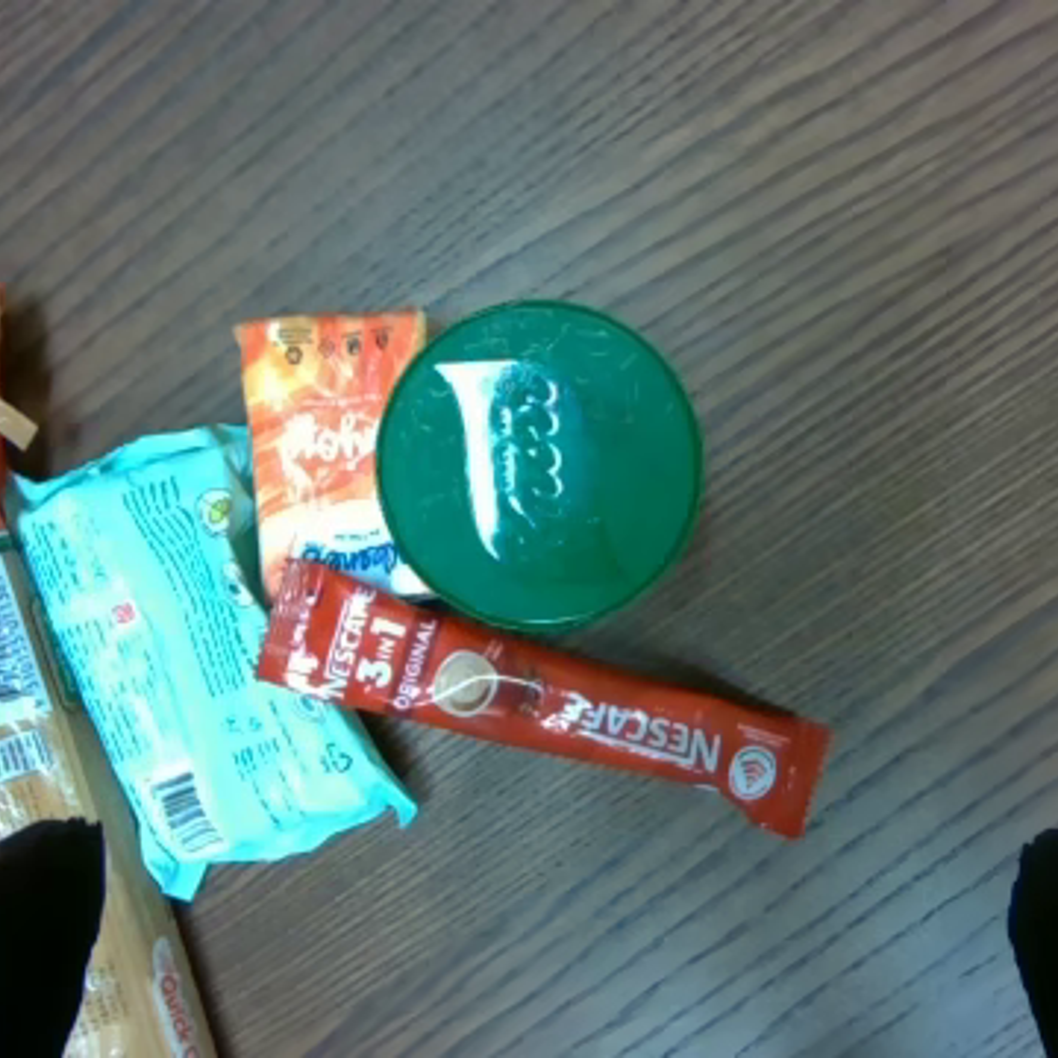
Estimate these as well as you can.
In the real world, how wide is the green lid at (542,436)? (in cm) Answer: about 6.4 cm
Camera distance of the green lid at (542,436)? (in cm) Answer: about 18.7 cm
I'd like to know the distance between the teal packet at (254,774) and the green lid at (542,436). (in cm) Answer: about 13.9 cm
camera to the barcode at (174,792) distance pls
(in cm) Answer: about 26.2 cm
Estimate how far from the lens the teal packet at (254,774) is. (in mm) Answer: about 261 mm
